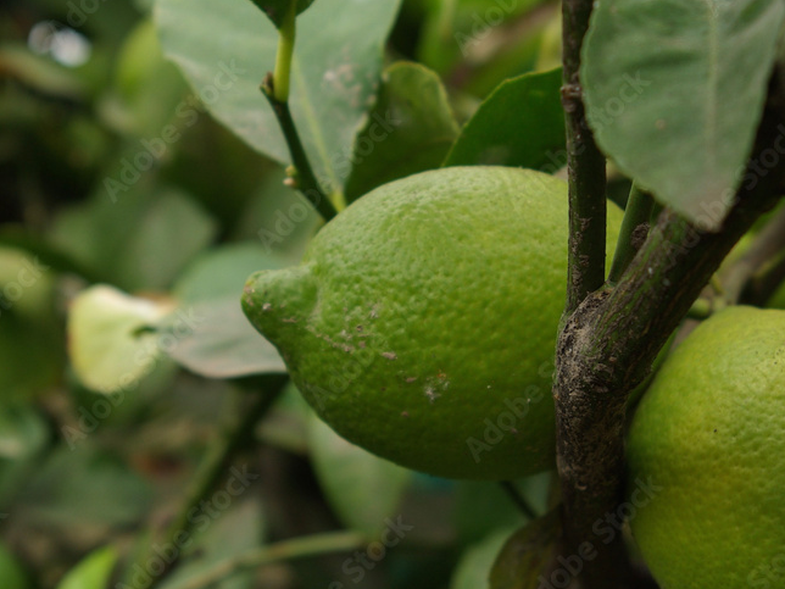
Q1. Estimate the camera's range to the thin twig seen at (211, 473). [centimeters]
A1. The thin twig seen at (211, 473) sits about 49.5 cm away.

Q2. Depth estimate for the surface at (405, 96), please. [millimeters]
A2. 371 mm, roughly.

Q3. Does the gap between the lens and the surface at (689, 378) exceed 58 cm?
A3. nope

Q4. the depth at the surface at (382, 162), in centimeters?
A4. Its depth is about 37.1 cm.

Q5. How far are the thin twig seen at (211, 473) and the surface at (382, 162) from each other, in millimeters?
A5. Close to 168 mm.

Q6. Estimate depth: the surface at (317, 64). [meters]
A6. Around 0.392 m.

